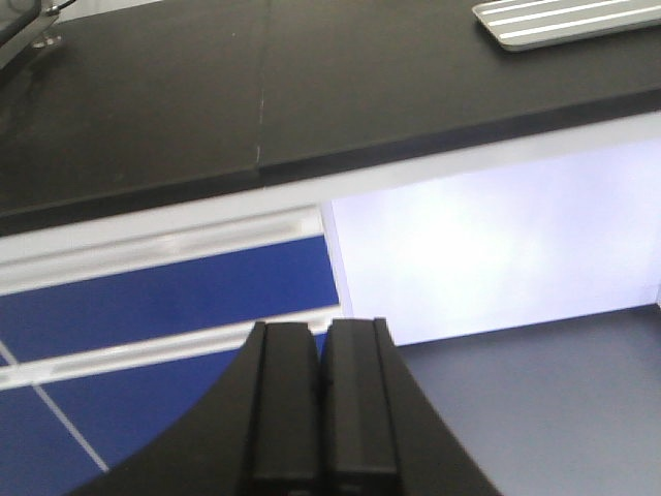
- the point at (23, 43) further from lens than the point at (108, 79)
- yes
- the point at (160, 364) further from lens than the point at (468, 383)
- no
- the point at (535, 308) further from lens than the point at (119, 379)
- yes
- How far is the point at (377, 199) from me, looking through this camera? In centimeters, please. Tell me briefly.
- Somewhere near 90 cm.
- Can you measure the point at (377, 199) to the point at (160, 364)? In centimeters, please. Answer in a sentence.
- That's roughly 46 cm.
- Compute the norm of the vector from the point at (535, 308) to the point at (468, 383). In centimeters, please. Tell me briefly.
- Roughly 21 cm in a straight line.
